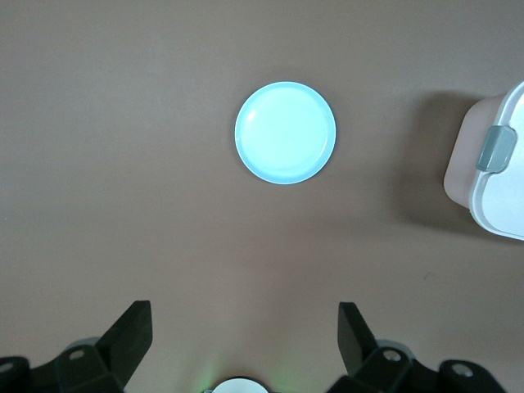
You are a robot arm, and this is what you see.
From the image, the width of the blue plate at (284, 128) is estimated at 185 millimetres.
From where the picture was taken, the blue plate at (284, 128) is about 593 millimetres away.
